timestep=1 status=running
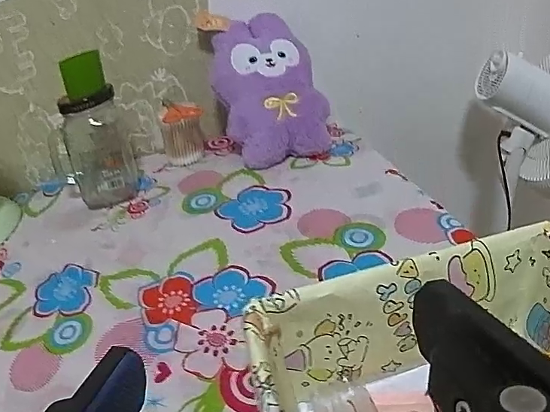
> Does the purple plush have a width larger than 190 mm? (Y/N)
N
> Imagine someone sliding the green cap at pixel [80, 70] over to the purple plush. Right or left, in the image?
Right
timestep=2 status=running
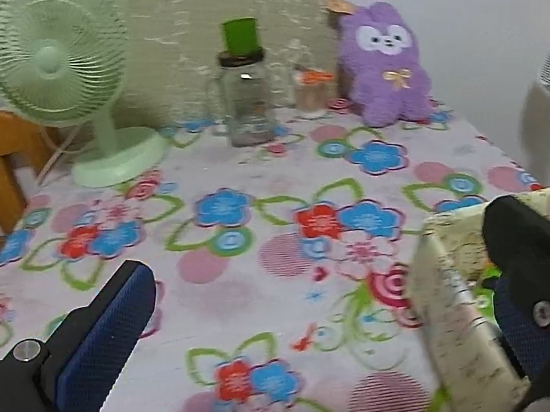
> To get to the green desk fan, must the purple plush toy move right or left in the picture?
Left
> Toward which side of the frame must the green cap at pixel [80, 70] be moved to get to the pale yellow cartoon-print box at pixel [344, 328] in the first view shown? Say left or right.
Right
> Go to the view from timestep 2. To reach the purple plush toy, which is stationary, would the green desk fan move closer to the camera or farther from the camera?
Farther
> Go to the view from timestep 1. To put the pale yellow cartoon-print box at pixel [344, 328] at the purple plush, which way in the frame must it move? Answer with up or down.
Up
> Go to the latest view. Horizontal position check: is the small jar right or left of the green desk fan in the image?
Right
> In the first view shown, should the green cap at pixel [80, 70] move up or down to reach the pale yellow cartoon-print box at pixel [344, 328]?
Down
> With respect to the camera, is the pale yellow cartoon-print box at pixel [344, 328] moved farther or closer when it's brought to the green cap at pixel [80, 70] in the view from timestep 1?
Farther
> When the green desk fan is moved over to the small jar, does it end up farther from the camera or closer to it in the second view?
Farther
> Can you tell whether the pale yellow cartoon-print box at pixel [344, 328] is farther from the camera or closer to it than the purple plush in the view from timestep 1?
Closer
